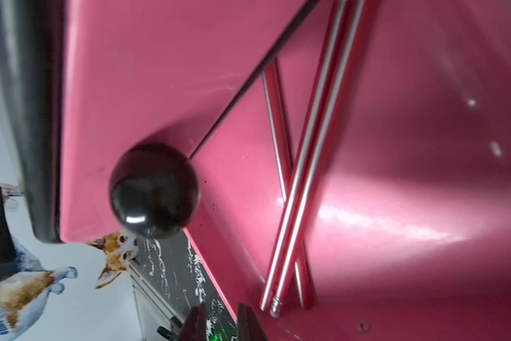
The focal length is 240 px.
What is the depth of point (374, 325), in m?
0.119
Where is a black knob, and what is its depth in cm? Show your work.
Position in the image: (155, 190)
Opposite edges: (109, 189), (199, 192)
Size in the image = √((199 - 109)² + (192 - 189)²) = 90 px
Physical size ≈ 2.9 cm
Distance = focal length · physical size / size in the image = 240 · 2.9 / 90 = 7.7 cm
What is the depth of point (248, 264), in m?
0.183
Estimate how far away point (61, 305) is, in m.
0.542
